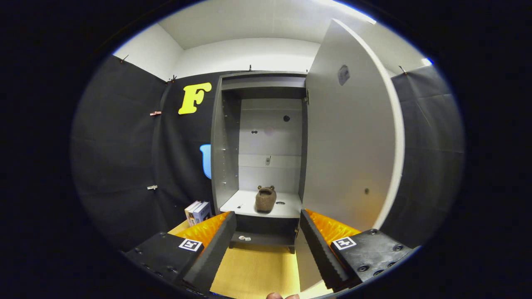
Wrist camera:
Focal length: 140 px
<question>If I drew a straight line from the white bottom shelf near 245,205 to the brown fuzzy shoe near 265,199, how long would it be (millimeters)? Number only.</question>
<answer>115</answer>
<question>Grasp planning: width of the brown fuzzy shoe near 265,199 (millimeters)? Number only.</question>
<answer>84</answer>
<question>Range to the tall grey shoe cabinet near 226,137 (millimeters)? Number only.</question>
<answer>578</answer>
